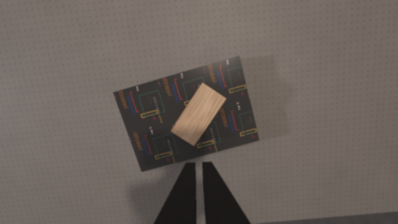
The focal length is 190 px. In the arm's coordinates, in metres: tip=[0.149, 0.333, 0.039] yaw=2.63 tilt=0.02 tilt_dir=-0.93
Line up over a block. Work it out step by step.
Block: pixel (198, 114)
Going straight down, the gripper lands at: (199, 120)
Error right in the image ≈ 0.000 m
Error up in the image ≈ 0.009 m
Image right, in the arm's axes = (cos(yaw), sin(yaw)) = (cos(2.63), sin(2.63)) = (-0.872, 0.490)
Image up, in the arm's axes = (-sin(yaw), cos(yaw)) = (-0.490, -0.872)
Move = error right * image right + error up * image up = 0.000 * (-0.872, 0.490) + 0.009 * (-0.490, -0.872) = (-0.004, -0.008) m
Target = tip + move = (0.149, 0.333) + (-0.004, -0.008) = (0.145, 0.325) m
Length of the move = sqrt((-0.004)^2 + (-0.008)^2) = 0.009 m
Lined up to begin with (within 0.02 m)? 0.009 < 0.02, so yes
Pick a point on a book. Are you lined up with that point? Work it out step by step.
Book: pixel (168, 101)
Going straight down, the gripper lands at: (199, 120)
Error right in the image ≈ -0.041 m
Error up in the image ≈ 0.022 m
Image right, in the arm's axes = (cos(yaw), sin(yaw)) = (cos(2.63), sin(2.63)) = (-0.872, 0.490)
Image up, in the arm's axes = (-sin(yaw), cos(yaw)) = (-0.490, -0.872)
Move = error right * image right + error up * image up = -0.041 * (-0.872, 0.490) + 0.022 * (-0.490, -0.872) = (0.025, -0.039) m
Target = tip + move = (0.149, 0.333) + (0.025, -0.039) = (0.174, 0.294) m
Length of the move = sqrt(0.025^2 + (-0.039)^2) = 0.046 m
Lined up (within 0.02 m)? 0.046 >= 0.02, so no
